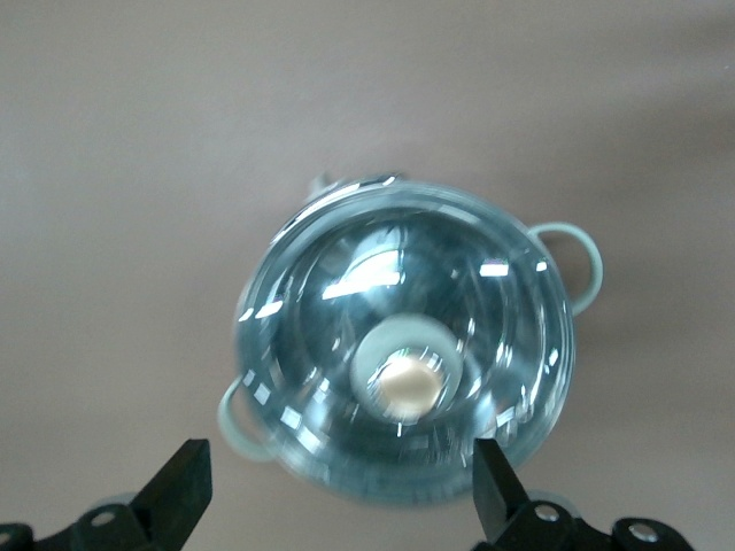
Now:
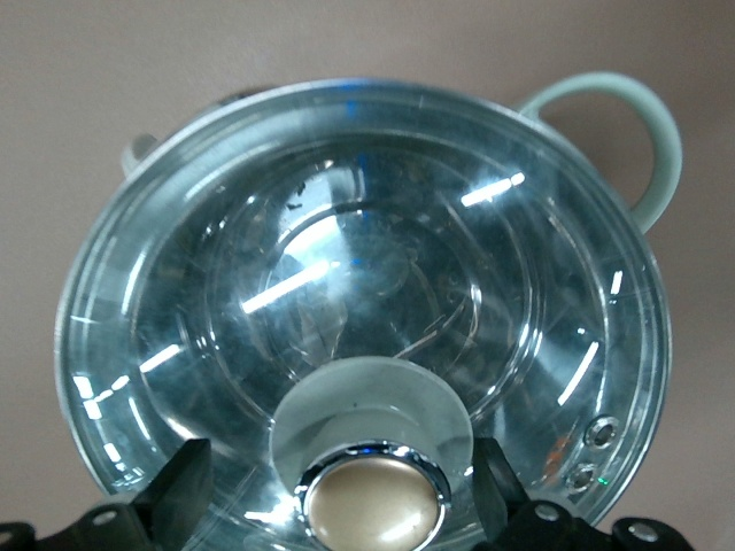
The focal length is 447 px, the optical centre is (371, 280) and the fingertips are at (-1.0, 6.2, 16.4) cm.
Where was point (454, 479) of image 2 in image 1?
[450, 396]
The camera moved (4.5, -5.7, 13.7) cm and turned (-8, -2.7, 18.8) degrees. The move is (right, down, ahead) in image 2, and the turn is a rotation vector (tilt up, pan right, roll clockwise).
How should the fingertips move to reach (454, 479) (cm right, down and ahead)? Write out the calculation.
Same point in image 1: (450, 396)
Lens distortion: small
With the camera's turn undone = (450, 396) rotated by (8, 2.7, -18.8) degrees = (493, 299)
Parallax in y = 299 − 479 = -180 px
Pixels from centre = 299 − 280 = 19 px
Depth = (focal length × move down − pixels from centre × move ahead) ÷ parallax = (447 × (-5.7) − 19 × 13.7) ÷ (-180) = (-2547.9 − 260.3) ÷ (-180) = -2808.2 ÷ (-180) = 15.6 cm
Right of the camera = (x − centre x) × depth ÷ focal length = (454 − 371) × 15.6 ÷ 447 = 2.9 cm
Down from the camera = (y − centre y) × depth ÷ focal length = (479 − 280) × 15.6 ÷ 447 = 6.9 cm
From the fingertips = (right, down, depth) − fingertips = (2.9, 6.9, 15.6) − (-1.0, 6.2, 16.4) = (3.9, 0.7, -0.8) cm
Between the fingers? maybe
